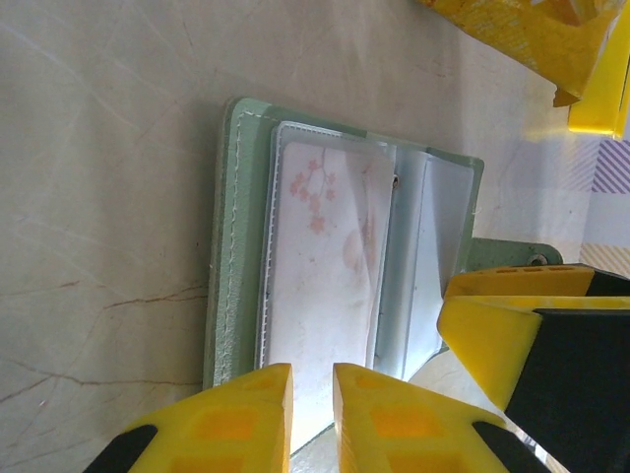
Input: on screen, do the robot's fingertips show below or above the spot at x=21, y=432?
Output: above
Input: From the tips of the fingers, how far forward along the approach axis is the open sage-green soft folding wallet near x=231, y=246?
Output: 0.008 metres
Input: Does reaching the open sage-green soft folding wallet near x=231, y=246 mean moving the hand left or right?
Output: left
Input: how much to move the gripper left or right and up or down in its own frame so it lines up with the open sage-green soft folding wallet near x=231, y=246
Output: 0.018 metres left, 0.033 metres up
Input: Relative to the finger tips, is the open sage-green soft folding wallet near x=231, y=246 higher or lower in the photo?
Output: higher
